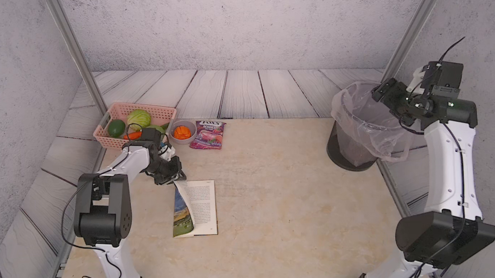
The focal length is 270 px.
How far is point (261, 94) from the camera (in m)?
1.166
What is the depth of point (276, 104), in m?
1.209
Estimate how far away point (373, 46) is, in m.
1.005
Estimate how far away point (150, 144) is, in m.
0.736
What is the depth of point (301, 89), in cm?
114.6
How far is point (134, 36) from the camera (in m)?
0.973
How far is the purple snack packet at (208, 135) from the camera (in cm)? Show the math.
Endpoints: (194, 132), (222, 138)
Actual size ~ 12.4 cm
Size in the image = sqrt((222 - 194)**2 + (138 - 132)**2) = 29 px
Depth = focal length * actual size / size in the image = 270 * 12.4 / 29 = 115.4 cm
